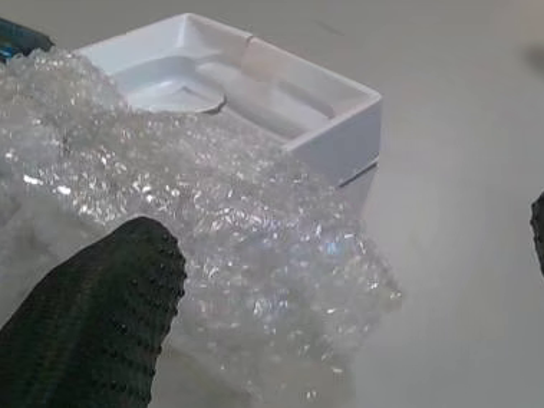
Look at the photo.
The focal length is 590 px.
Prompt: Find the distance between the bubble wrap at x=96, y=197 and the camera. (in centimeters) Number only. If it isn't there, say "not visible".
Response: 13.3

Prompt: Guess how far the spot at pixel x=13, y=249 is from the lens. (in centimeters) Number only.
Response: 14.0

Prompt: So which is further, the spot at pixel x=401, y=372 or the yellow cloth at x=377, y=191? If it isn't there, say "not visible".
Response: not visible

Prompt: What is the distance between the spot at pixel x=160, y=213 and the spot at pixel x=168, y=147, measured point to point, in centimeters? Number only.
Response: 2.2

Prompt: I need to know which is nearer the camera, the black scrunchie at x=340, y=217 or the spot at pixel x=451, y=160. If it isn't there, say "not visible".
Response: not visible

